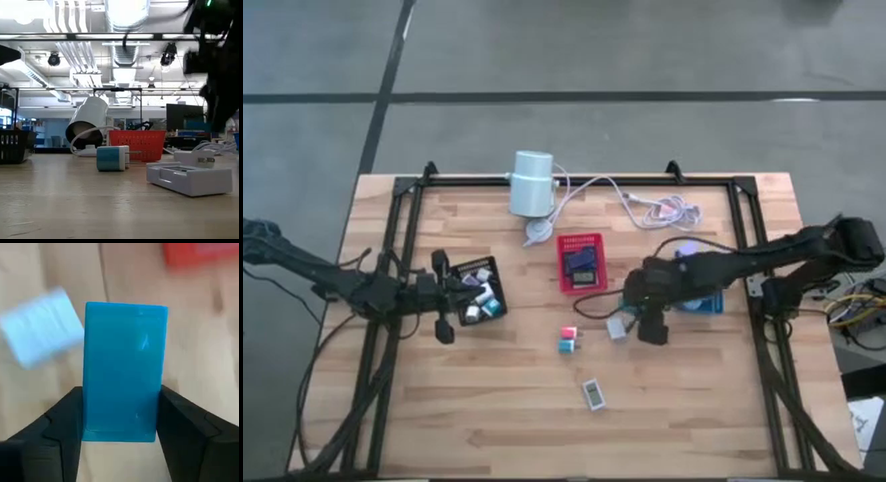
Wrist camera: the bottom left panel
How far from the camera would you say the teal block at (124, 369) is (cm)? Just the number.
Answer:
10
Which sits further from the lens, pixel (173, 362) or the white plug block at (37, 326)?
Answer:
pixel (173, 362)
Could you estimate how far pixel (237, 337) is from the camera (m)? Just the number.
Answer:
0.17
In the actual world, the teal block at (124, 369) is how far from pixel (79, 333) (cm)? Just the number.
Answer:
5
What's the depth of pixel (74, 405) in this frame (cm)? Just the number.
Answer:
8
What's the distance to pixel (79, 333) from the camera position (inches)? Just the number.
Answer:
5
